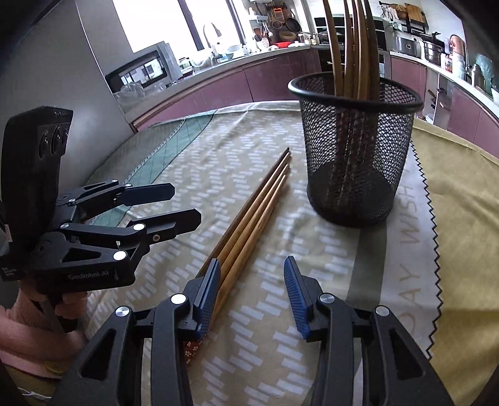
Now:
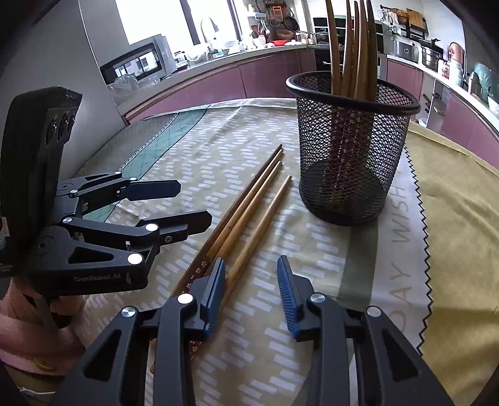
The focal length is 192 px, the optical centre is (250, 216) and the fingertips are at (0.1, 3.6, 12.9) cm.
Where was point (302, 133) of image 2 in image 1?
[306, 136]
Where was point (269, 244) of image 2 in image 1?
[277, 248]
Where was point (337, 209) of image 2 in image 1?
[345, 211]
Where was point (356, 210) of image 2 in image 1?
[364, 211]
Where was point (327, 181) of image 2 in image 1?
[334, 184]
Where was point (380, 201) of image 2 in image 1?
[389, 202]
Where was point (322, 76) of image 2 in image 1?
[325, 77]
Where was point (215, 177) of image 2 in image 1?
[223, 182]
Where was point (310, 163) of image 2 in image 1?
[316, 166]
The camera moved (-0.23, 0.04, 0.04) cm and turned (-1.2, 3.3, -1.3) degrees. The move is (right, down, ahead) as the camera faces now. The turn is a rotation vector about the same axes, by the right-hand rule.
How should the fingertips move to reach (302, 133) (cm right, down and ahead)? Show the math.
Same point in image 1: (306, 136)
Lens distortion: small
Corrected for the turn = (306, 136) rotated by (1.2, -3.3, 1.3) degrees = (296, 134)
Parallax in x = 296 - 302 = -6 px, too small to triangulate
Estimated depth ≈ 11.5 cm
Right of the camera ≈ 3.4 cm
Down from the camera ≈ -5.4 cm
Offset = (right, down, depth) - fingertips = (3.4, -5.4, 11.5) - (0.1, 3.6, 12.9) = (3.3, -9.0, -1.4) cm
Would the fingertips close on that exact spot? no
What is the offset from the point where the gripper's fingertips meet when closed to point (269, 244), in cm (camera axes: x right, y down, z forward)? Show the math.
Same point in image 1: (277, 248)
Lens distortion: small
Corrected for the turn = (277, 248) rotated by (1.2, -3.3, 1.3) degrees = (265, 244)
Parallax in x = 265 - 269 = -4 px, too small to triangulate
Estimated depth ≈ 13.9 cm
Right of the camera = (x - centre x) · depth / focal length = (269 - 250) · 13.9 / 192 = 1.4 cm
Down from the camera = (y - centre y) · depth / focal length = (244 - 216) · 13.9 / 192 = 2.0 cm
Offset = (right, down, depth) - fingertips = (1.4, 2.0, 13.9) - (0.1, 3.6, 12.9) = (1.3, -1.6, 1.0) cm
Would the fingertips close on that exact spot? maybe
